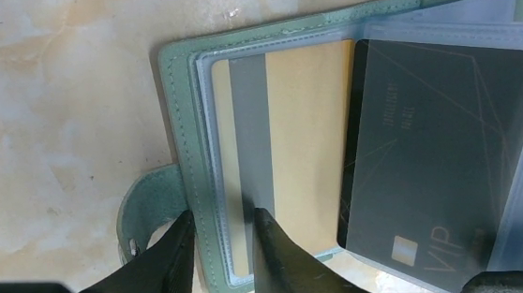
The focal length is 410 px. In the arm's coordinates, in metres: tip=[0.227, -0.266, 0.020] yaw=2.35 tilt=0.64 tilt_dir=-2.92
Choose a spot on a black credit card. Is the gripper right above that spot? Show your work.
Black credit card: pixel (443, 97)
Where the gripper would land: (222, 214)
Offset right in the image ≈ 0.066 m
Offset up in the image ≈ 0.046 m
Image right, in the arm's axes = (cos(yaw), sin(yaw)) = (cos(2.35), sin(2.35)) = (-0.703, 0.711)
Image up, in the arm's axes = (-sin(yaw), cos(yaw)) = (-0.711, -0.703)
Move = offset right × image right + offset up × image up = 0.066 × (-0.703, 0.711) + 0.046 × (-0.711, -0.703) = (-0.079, 0.015) m
Goal = tip + move = (0.227, -0.266) + (-0.079, 0.015) = (0.148, -0.251) m
Distance to move = √((-0.079)² + 0.015²) = 0.080 m
Lined up (within 0.02 m)? 0.080 ≥ 0.02, so no
